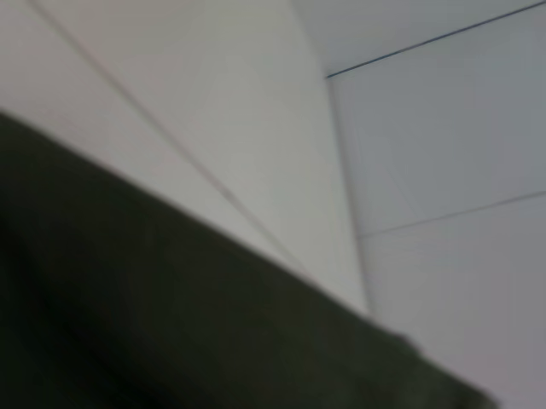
[INFO] the spot at column 542, row 24 vs the spot at column 304, row 267 nearer: spot at column 304, row 267
[INFO] d(the spot at column 295, row 50, the spot at column 417, row 204) (millimetres): 332
[INFO] the spot at column 159, row 15 or the spot at column 417, row 204 in front: spot at column 159, row 15
[INFO] depth of the spot at column 426, row 100 (millimetres): 978
[INFO] d_depth(the spot at column 464, row 40, the spot at column 295, row 50) (millimetres): 137
